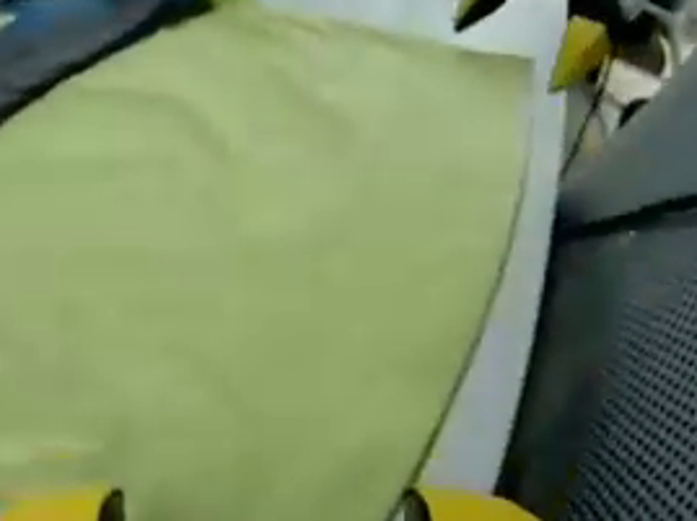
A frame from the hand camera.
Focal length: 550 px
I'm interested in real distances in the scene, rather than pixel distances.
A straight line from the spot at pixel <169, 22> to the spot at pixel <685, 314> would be 34.9cm long.
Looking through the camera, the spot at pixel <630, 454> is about 13.5cm away.
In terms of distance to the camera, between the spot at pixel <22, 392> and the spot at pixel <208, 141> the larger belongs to the spot at pixel <208, 141>.
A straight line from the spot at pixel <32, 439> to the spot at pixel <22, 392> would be 1.6cm long.
